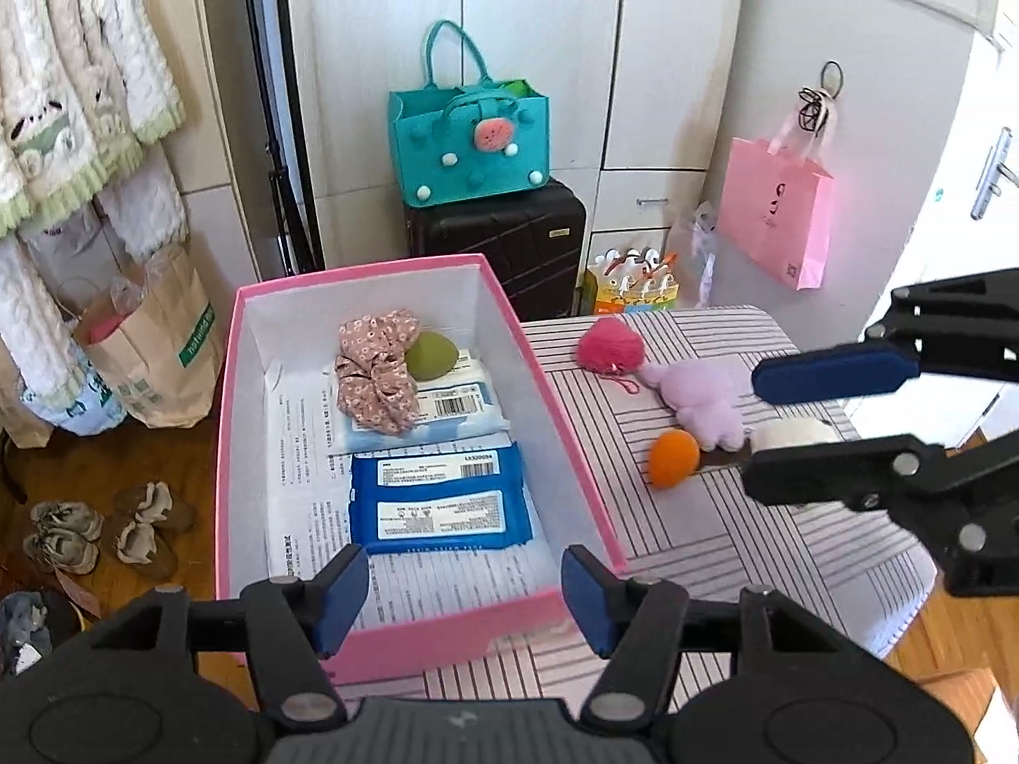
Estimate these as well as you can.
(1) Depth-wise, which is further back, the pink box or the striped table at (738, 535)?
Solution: striped table
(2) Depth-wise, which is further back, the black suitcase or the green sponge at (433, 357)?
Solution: black suitcase
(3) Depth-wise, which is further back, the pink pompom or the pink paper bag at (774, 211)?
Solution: pink paper bag
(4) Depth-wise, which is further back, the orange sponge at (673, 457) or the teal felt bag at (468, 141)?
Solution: teal felt bag
